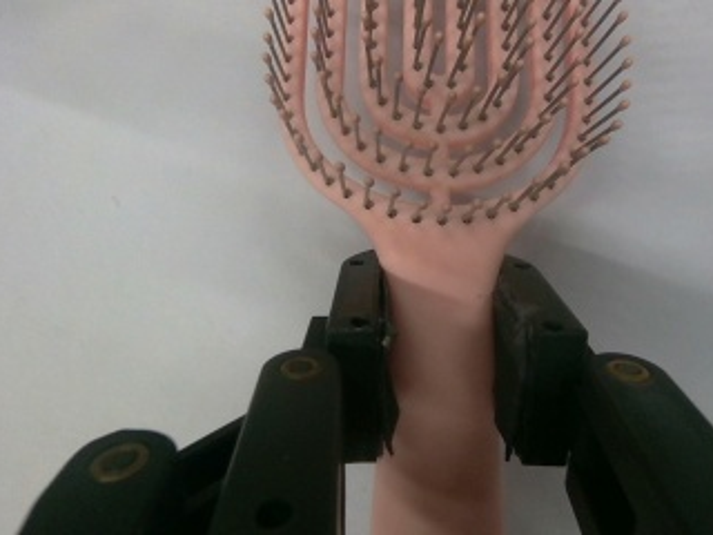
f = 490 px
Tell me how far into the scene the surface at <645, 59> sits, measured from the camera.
The surface at <645, 59> sits about 129 millimetres away.
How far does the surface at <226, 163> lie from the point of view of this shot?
148 millimetres from the camera.
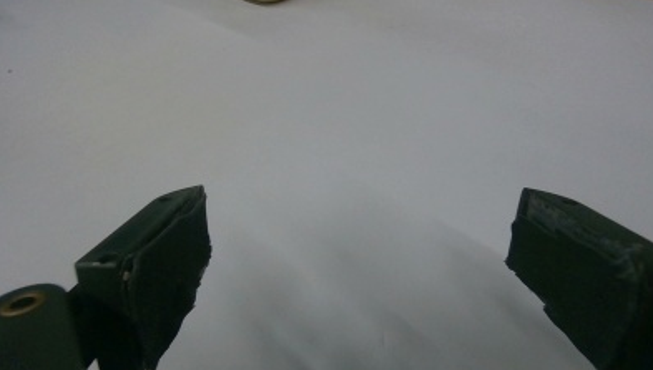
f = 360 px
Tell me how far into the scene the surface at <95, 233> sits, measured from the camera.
The surface at <95, 233> sits about 162 millimetres away.
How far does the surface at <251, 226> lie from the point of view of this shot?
161 millimetres from the camera.
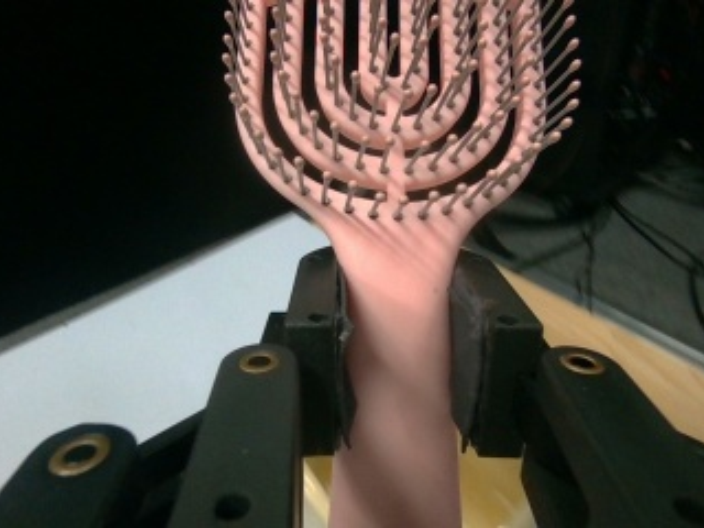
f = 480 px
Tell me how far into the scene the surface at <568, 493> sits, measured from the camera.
The surface at <568, 493> sits about 64 millimetres away.
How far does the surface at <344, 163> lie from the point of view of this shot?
84 millimetres from the camera.
